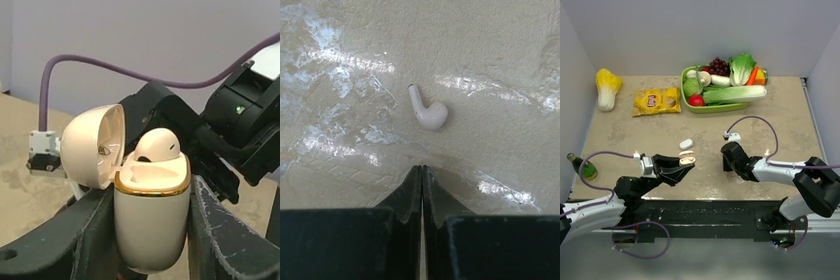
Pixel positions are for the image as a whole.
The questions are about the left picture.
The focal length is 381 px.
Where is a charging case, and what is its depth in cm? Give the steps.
Location: (150, 222)
Edges: (90, 110), (182, 250)
Span in the image = sqrt((182 - 90)^2 + (250 - 110)^2) = 168 px
Physical span: about 4.9 cm
Distance from the camera = focal length * physical span / span in the image = 381 * 4.9 / 168 = 11.1 cm
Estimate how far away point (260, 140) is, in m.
0.301
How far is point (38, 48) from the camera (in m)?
0.913
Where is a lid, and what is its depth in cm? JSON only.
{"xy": [90, 158], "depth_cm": 10.1}
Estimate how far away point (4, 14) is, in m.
0.890
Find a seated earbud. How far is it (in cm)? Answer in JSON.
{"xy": [155, 144], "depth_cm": 12.7}
